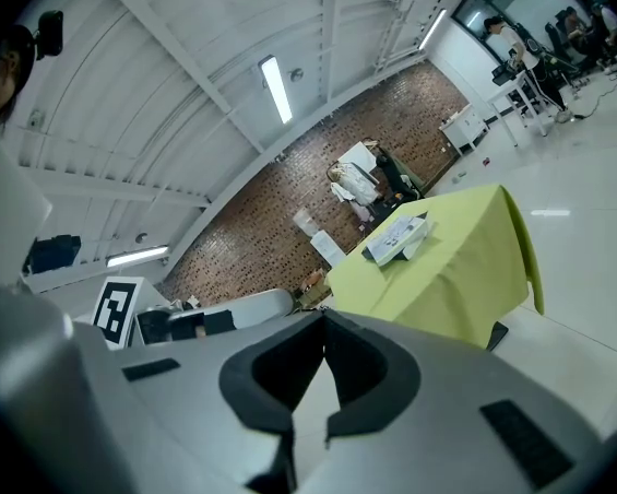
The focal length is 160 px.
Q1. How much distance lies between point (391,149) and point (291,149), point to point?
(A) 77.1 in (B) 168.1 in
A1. (A)

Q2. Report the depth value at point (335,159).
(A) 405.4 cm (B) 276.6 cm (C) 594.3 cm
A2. (B)

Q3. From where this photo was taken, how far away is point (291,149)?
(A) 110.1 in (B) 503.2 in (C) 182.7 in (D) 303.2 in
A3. (A)

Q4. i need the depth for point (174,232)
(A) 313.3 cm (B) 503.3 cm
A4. (A)

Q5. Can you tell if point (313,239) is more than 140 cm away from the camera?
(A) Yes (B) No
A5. (A)

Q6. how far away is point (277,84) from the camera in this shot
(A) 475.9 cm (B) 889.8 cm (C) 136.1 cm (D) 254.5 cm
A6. (C)

